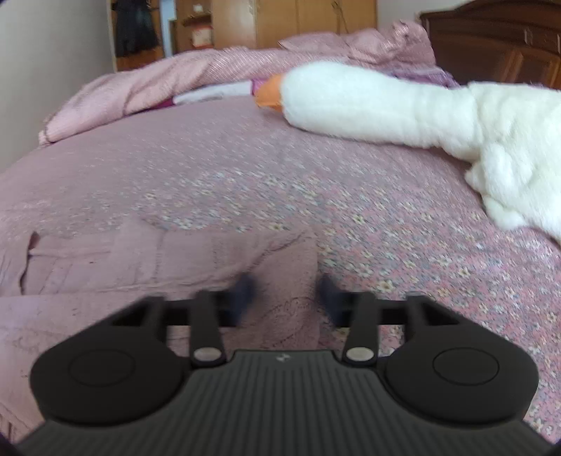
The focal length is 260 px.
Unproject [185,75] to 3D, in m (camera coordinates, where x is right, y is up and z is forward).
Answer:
(-0.342, 0.493, 0.749)

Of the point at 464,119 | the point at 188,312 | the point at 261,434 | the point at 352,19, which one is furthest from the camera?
the point at 352,19

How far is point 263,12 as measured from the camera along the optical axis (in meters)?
1.867

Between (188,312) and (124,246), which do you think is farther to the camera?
(124,246)

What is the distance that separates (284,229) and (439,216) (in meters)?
0.141

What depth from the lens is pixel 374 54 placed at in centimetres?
74.1

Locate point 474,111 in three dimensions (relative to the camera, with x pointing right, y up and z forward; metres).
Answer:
(0.227, 0.129, 0.232)

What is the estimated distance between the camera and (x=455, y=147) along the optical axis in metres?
0.264

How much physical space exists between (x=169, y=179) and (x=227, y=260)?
19.1 cm

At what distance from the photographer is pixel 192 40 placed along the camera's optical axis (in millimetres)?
2218

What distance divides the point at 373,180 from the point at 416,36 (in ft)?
2.707

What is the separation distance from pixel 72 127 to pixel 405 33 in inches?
48.26

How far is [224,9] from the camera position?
184.3cm

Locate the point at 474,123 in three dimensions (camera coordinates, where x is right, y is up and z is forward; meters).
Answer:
(0.222, 0.113, 0.233)

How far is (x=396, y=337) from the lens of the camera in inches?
4.56

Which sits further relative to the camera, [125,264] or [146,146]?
[146,146]

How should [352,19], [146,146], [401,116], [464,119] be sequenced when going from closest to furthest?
[464,119] < [401,116] < [146,146] < [352,19]

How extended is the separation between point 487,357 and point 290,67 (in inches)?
36.33

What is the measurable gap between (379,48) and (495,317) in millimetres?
911

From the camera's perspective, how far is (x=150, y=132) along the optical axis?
52.6cm

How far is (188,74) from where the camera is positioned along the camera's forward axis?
0.748 m

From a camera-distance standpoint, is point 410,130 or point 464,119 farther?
point 410,130

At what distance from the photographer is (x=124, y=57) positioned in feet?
7.311
